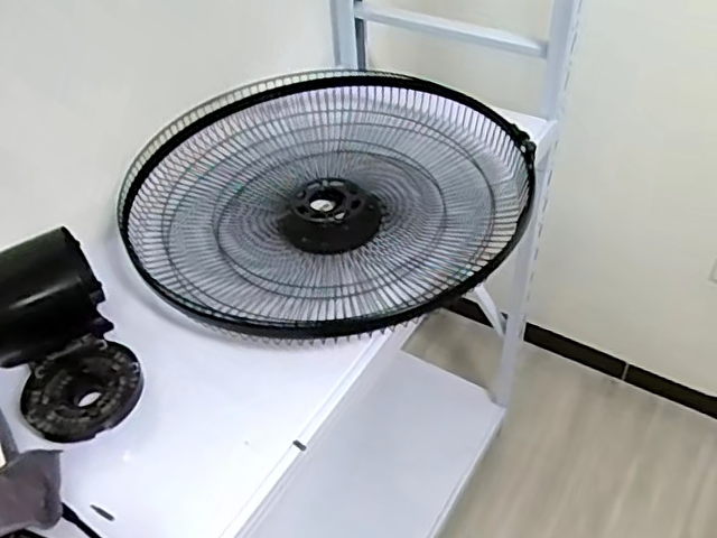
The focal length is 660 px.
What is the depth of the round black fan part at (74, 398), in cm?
67.0
